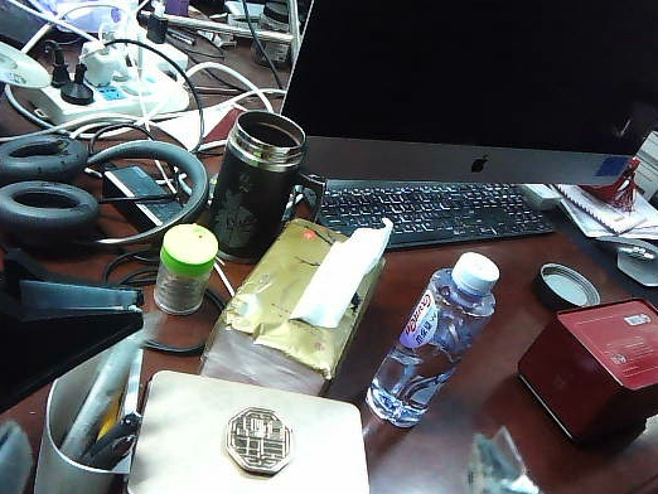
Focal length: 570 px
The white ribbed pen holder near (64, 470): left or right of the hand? Left.
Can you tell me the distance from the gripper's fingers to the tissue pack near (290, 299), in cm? 39.6 centimetres.
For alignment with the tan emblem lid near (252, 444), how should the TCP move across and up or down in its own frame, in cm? 2.4 centimetres left / 23.6 centimetres down.
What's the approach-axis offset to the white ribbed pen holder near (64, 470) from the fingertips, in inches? 5.6 inches.
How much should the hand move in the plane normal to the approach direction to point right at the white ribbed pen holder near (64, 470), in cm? 12.7 centimetres left / 21.3 centimetres down.
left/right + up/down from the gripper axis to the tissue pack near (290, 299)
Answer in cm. 0.3 centimetres left / 23.2 centimetres down.
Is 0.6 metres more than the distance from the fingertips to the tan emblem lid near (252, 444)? Yes.
